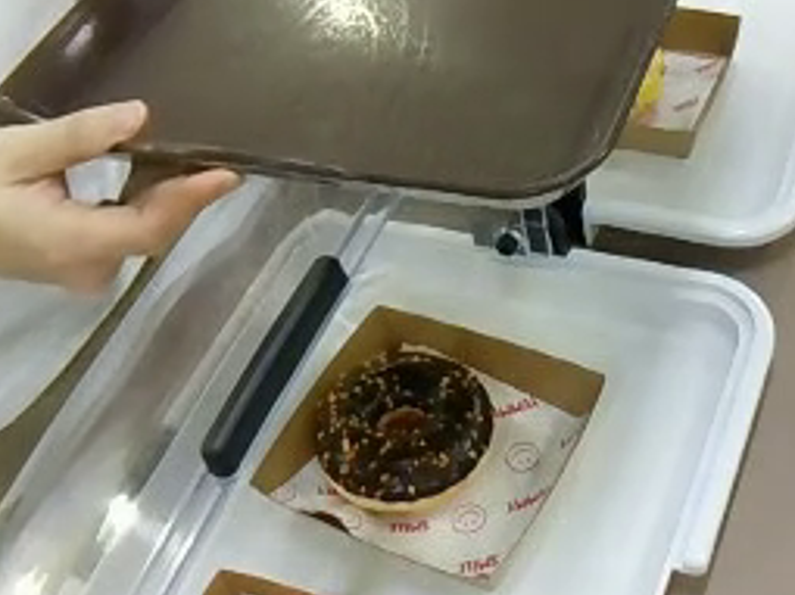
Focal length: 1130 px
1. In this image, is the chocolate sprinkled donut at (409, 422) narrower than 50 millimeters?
No.
